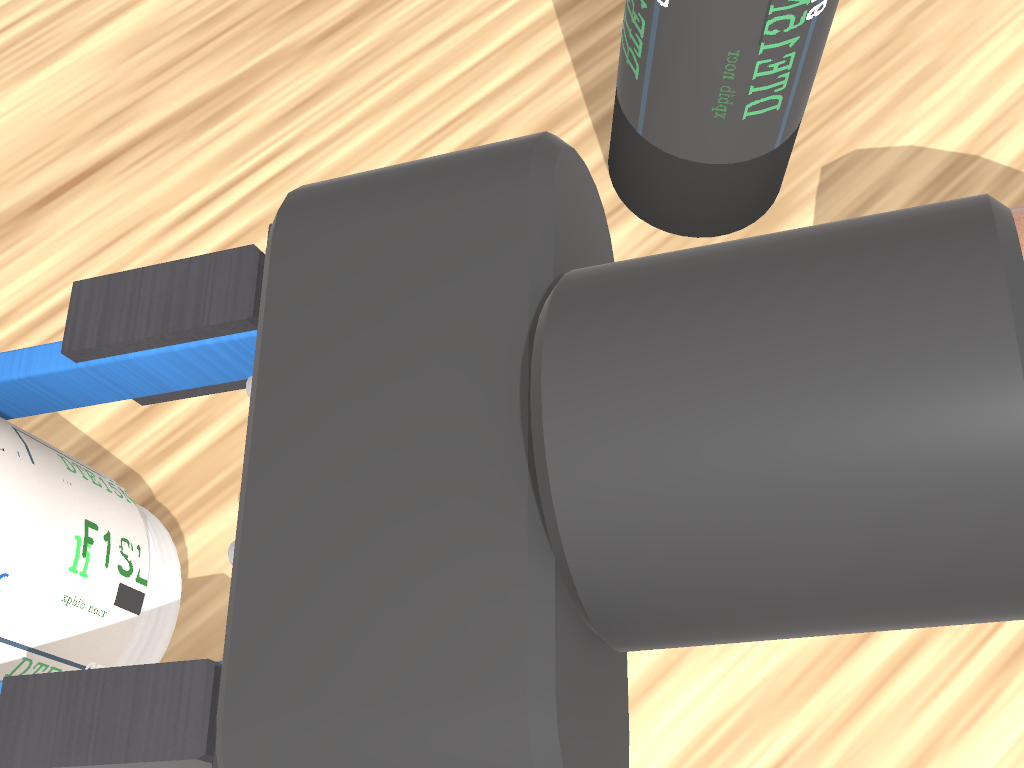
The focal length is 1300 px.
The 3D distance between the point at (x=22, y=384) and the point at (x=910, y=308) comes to 20.0 cm.
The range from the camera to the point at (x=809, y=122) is 45.5 cm.
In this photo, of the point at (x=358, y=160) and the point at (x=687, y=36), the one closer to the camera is the point at (x=687, y=36).
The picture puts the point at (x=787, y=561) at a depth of 20.1 cm.
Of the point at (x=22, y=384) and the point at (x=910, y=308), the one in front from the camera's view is the point at (x=910, y=308).
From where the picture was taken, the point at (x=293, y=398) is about 24.4 cm away.
